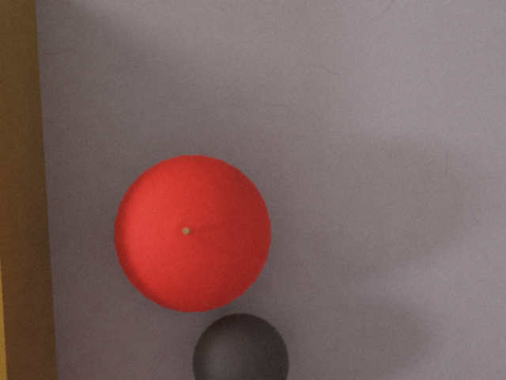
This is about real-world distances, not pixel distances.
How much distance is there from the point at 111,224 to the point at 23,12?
0.345 feet

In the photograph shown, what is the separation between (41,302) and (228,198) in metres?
0.102

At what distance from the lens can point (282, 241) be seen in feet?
1.215

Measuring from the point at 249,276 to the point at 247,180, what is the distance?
41 mm

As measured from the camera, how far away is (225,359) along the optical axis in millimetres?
325

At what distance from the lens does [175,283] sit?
31.2 cm

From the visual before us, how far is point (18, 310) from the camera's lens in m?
0.312

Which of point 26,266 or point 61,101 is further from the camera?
point 61,101

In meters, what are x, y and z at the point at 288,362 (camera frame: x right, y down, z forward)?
(0.015, 0.075, 0.340)

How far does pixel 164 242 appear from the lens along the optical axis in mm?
309

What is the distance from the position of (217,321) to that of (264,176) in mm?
74

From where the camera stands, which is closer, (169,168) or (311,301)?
(169,168)

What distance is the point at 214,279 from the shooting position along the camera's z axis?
313 millimetres

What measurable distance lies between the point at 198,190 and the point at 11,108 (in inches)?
3.41

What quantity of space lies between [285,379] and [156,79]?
15.3cm

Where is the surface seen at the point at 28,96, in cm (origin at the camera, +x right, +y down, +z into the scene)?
(-10.1, -4.2, 35.3)

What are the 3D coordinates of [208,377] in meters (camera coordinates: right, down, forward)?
(-0.019, 0.079, 0.328)

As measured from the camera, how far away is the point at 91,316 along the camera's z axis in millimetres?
367

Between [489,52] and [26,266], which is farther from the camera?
[489,52]

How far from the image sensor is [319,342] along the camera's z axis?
367 millimetres

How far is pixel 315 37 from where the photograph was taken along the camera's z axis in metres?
0.378
